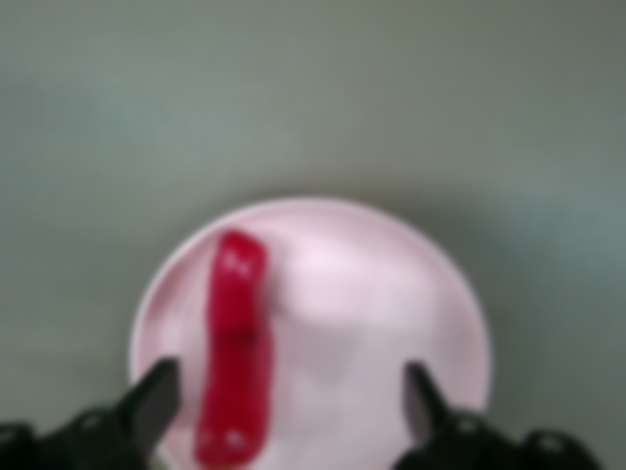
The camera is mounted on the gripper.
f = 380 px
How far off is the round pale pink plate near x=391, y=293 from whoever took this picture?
Roughly 22.3 cm from the viewpoint.

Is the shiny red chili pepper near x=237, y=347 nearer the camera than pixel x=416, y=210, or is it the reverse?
The shiny red chili pepper near x=237, y=347 sits closer.

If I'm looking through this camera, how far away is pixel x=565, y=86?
It's about 21.1 cm away.

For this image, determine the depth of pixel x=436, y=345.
22.4 cm, roughly.

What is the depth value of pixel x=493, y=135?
Depth: 21.5 cm.

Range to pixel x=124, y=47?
Roughly 21.0 cm from the viewpoint.

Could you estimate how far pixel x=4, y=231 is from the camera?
Depth: 22.7 cm.

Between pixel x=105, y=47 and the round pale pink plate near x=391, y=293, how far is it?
Somewhere around 21.5 cm.

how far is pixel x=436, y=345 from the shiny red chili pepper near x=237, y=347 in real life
I'd say 11.7 cm.

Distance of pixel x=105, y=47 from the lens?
The depth is 21.0 cm.

